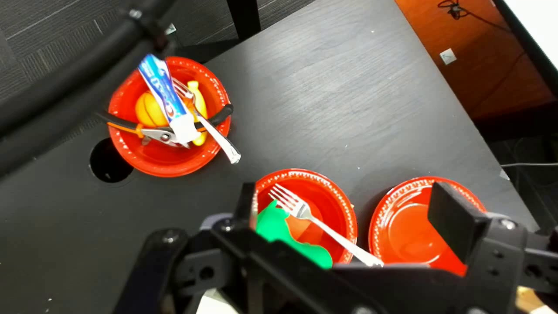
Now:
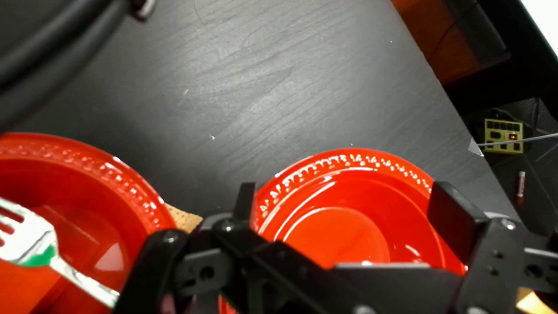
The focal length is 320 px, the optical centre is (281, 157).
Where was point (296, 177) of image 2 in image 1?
[402, 189]
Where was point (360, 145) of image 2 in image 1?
[434, 172]
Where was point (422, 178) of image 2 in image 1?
[464, 192]
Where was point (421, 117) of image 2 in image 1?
[469, 157]
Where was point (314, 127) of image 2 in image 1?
[408, 163]
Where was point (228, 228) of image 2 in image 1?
on the gripper
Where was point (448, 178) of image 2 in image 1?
[485, 191]
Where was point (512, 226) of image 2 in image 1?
on the gripper
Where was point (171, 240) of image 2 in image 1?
on the gripper
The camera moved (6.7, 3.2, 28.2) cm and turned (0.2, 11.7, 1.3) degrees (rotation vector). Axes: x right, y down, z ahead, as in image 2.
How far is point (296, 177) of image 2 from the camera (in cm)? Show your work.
In image 1: (402, 189)
Lens distortion: small
Corrected for the turn = (402, 189) rotated by (-0.2, -11.7, -1.3) degrees = (332, 187)
Parallax in x = 332 - 296 = 36 px
Pixels from centre = 332 - 281 = 51 px
Depth = (focal length * move right - pixels from centre * move ahead) / parallax = (320 * 6.7 - 51 * 28.2) / 36 = (2144 - 1438.2) / 36 = 705.8 / 36 = 19.6 cm
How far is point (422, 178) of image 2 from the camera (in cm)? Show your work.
In image 1: (464, 192)
Lens distortion: small
Corrected for the turn = (464, 192) rotated by (-0.2, -11.7, -1.3) degrees = (386, 187)
Parallax in x = 386 - 422 = -36 px
Pixels from centre = 386 - 281 = 105 px
Depth = (focal length * move right - pixels from centre * move ahead) / parallax = (320 * 6.7 - 105 * 28.2) / (-36) = (2144 - 2961) / (-36) = -817 / (-36) = 22.7 cm
